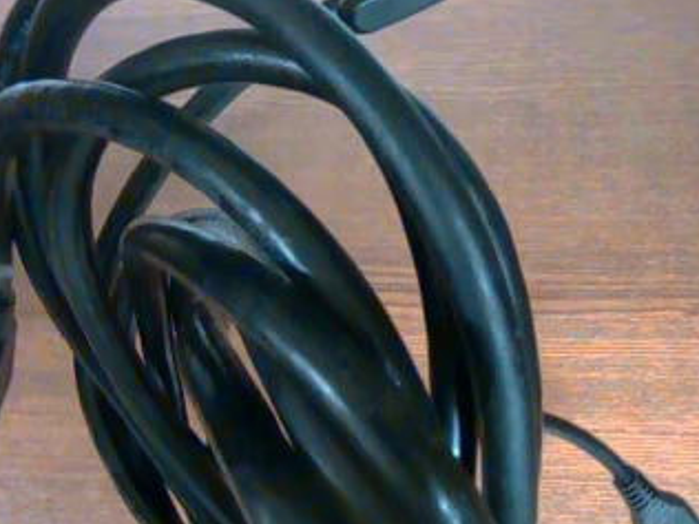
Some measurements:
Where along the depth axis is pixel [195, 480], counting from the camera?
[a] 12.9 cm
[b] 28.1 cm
a

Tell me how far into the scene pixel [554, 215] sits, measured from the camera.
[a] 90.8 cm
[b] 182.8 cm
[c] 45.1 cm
c

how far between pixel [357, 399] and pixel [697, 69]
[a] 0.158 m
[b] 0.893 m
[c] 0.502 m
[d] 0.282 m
c

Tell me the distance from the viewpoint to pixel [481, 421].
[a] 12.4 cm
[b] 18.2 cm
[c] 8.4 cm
c

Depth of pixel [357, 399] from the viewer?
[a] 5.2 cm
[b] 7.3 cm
b

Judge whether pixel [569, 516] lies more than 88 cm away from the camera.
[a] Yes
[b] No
b

